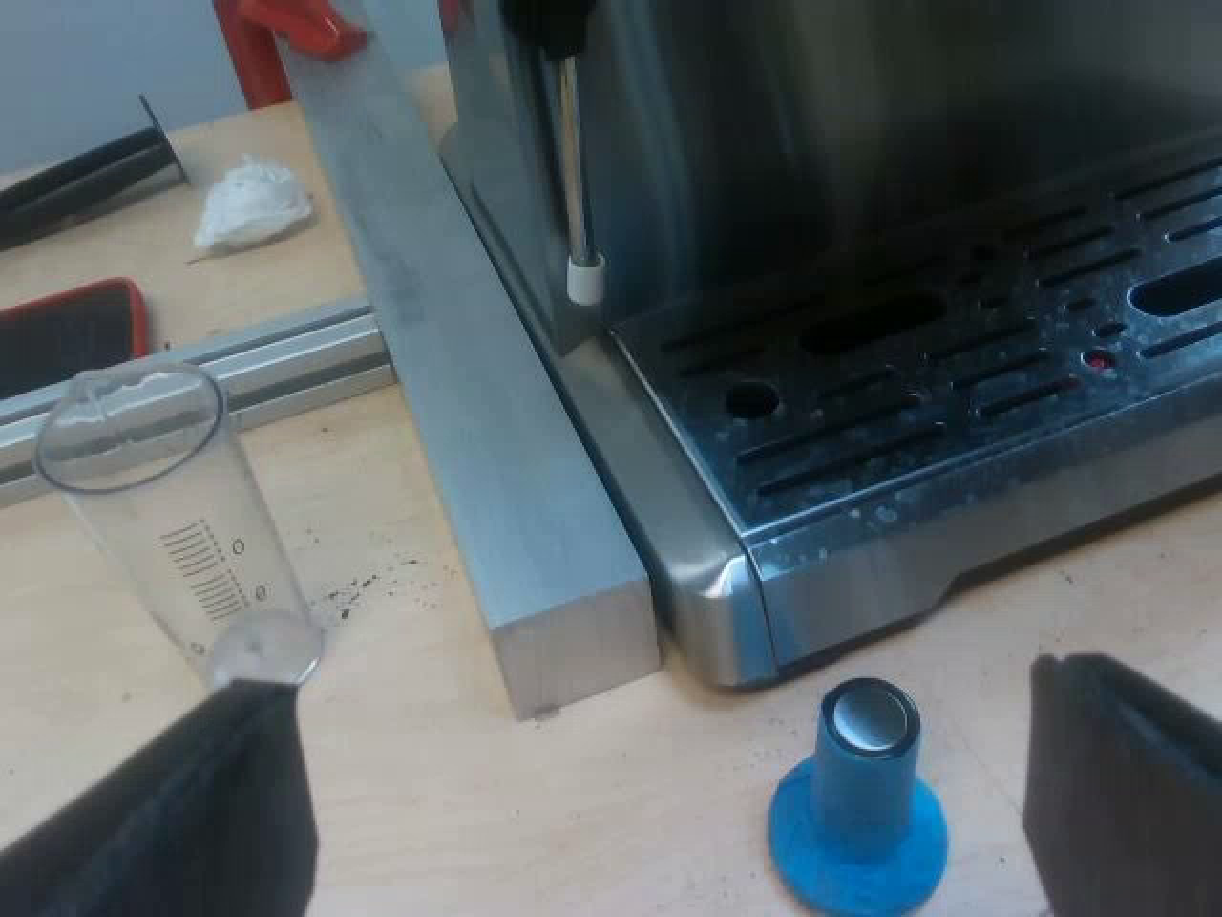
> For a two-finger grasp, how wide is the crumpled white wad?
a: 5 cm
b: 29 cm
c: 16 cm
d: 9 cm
a
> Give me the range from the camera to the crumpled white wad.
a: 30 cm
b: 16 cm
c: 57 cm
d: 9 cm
c
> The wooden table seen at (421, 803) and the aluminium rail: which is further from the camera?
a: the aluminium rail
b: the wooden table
a
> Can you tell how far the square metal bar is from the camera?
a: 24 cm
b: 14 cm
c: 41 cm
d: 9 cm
c
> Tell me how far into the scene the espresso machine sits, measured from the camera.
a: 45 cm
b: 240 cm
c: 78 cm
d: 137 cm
a
